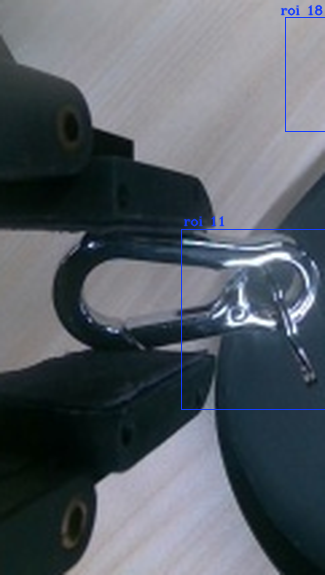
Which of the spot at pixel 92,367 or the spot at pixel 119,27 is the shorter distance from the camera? the spot at pixel 92,367
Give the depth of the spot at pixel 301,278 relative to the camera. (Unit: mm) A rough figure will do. 102 mm
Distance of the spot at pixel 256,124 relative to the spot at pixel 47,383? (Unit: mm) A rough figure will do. 141 mm
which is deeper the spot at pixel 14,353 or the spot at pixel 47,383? the spot at pixel 14,353
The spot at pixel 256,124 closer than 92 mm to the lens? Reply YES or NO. NO
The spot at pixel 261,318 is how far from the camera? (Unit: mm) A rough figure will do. 102 mm
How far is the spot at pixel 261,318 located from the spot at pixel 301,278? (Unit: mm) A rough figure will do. 10 mm
